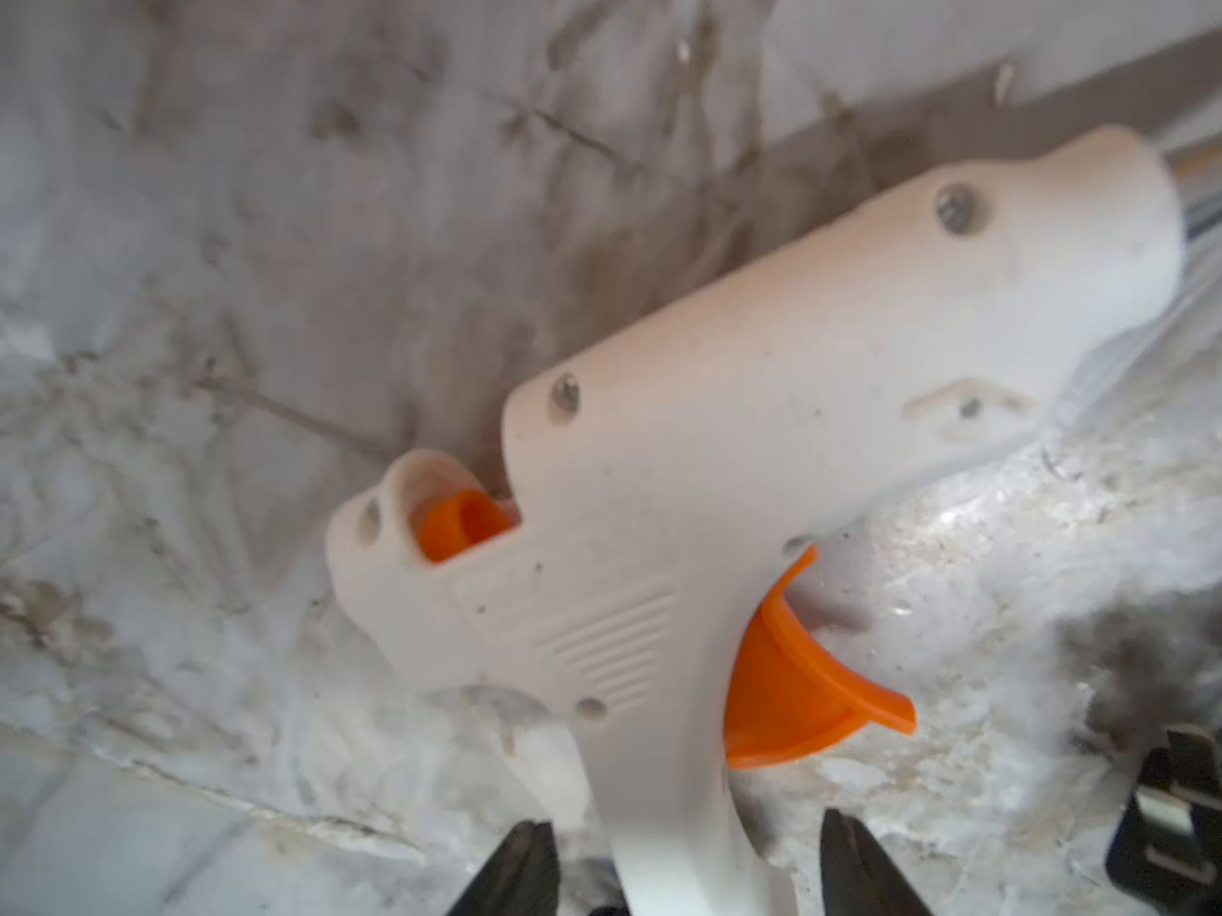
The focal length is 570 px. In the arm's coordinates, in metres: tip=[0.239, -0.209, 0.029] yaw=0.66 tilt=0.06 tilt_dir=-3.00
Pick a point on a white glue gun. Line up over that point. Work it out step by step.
White glue gun: at (724, 490)
Going straight down, the gripper lands at: (691, 847)
Error right in the picture: about 0.004 m
Error up in the picture: about 0.063 m
Picture right, in the arm's axes = (cos(yaw), sin(yaw)) = (cos(0.66), sin(0.66)) = (0.790, 0.613)
Picture up, in the arm's axes = (-sin(yaw), cos(yaw)) = (-0.613, 0.790)
Move = error right * picture right + error up * picture up = 0.004 * (0.790, 0.613) + 0.063 * (-0.613, 0.790) = (-0.035, 0.052) m
Goal = tip + move = (0.239, -0.209) + (-0.035, 0.052) = (0.204, -0.157) m
Length of the move = sqrt((-0.035)^2 + 0.052^2) = 0.063 m
Lined up before moving (within 0.02 m)? 0.063 >= 0.02, so no
